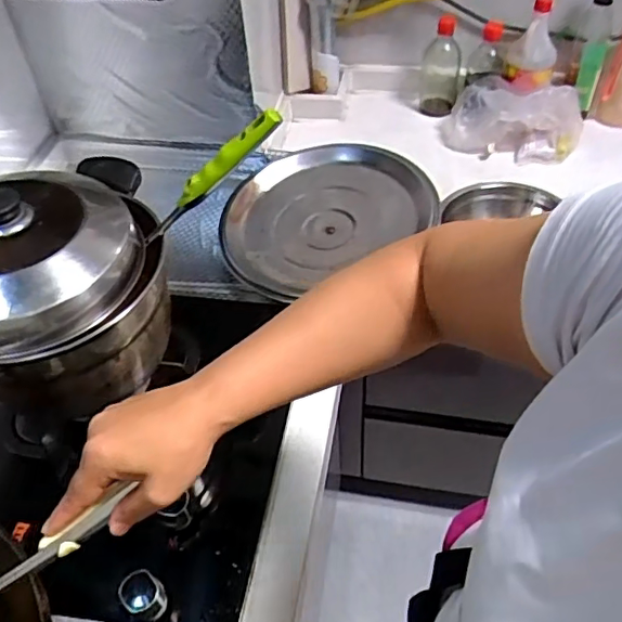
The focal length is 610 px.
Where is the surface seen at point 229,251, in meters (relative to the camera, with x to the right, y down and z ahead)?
(-0.141, -0.102, 1.061)

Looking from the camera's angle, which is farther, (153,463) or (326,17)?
(326,17)

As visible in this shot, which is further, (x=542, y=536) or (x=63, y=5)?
(x=63, y=5)

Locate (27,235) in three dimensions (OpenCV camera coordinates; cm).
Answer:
(-30.4, -8.1, 65.8)

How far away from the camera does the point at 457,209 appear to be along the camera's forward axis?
108.6 cm

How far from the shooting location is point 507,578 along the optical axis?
0.957 feet

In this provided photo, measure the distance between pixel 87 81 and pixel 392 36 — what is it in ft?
2.22

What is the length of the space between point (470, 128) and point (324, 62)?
0.39 meters

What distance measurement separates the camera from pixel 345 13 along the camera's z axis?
132.3 cm

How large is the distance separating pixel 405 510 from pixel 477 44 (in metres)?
1.20

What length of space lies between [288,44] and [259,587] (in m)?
1.22

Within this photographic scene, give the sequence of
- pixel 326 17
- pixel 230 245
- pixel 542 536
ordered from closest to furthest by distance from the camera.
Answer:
pixel 542 536, pixel 230 245, pixel 326 17

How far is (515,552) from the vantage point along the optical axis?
0.961 feet

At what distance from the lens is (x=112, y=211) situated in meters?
0.76

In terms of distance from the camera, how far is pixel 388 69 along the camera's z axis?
1470 millimetres

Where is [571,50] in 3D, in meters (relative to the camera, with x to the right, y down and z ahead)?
(0.526, -0.526, 1.240)

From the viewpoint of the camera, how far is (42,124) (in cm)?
140.6

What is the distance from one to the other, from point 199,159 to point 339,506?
1.01m

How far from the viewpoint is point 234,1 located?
1108 mm

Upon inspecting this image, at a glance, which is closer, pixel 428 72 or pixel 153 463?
pixel 153 463

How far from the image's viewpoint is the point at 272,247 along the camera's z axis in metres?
1.10

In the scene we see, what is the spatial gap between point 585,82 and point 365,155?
497 millimetres

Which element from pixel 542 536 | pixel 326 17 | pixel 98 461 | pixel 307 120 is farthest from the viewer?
pixel 307 120
